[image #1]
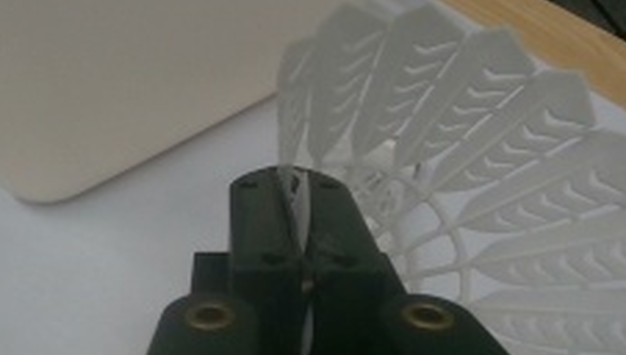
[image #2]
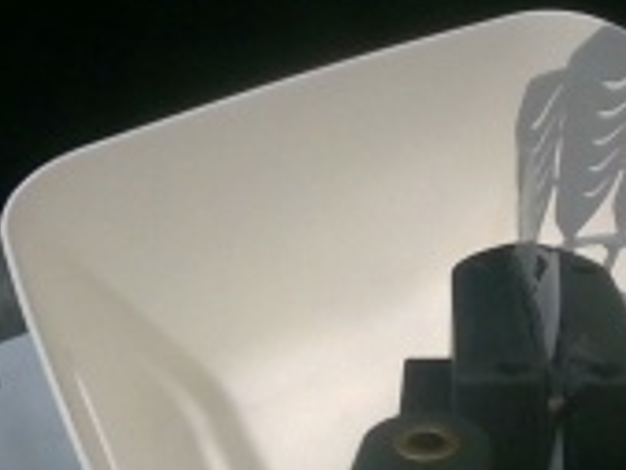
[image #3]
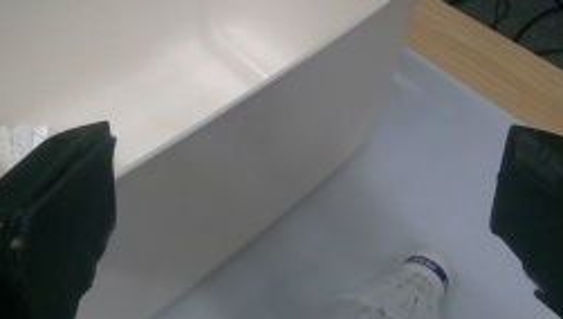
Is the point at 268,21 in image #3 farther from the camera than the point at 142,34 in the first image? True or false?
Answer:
true
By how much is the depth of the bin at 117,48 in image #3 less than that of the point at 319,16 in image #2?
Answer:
977 millimetres
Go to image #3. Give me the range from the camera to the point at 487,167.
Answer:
336 millimetres
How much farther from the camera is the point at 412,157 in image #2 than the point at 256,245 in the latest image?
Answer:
78 millimetres
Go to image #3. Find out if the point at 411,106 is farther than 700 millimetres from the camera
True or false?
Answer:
false
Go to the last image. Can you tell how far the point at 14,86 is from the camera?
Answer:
304 millimetres
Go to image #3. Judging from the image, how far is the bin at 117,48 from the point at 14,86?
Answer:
74 millimetres
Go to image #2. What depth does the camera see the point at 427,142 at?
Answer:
374 millimetres
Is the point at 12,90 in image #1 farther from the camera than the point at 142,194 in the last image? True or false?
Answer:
true
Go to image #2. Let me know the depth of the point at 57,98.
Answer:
1237 millimetres
